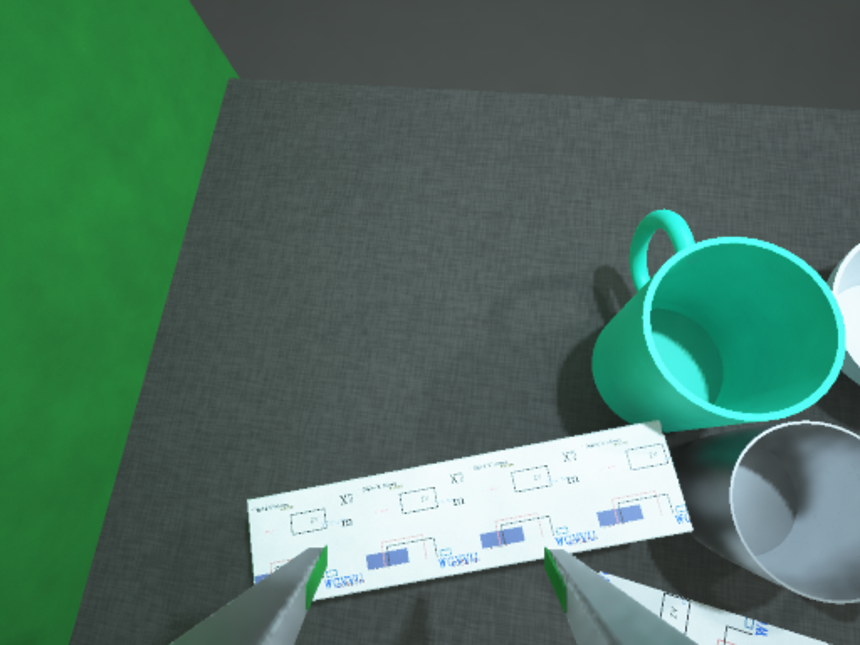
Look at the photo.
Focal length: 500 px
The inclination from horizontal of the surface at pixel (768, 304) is 90°.
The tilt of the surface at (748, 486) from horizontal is 0°.
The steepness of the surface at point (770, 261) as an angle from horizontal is 90°.
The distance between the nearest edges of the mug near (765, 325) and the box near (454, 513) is 0.5 centimetres.
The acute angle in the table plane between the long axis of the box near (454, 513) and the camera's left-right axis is 11°.
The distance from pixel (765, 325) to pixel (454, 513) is 19.3 centimetres.
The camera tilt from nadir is 16°.
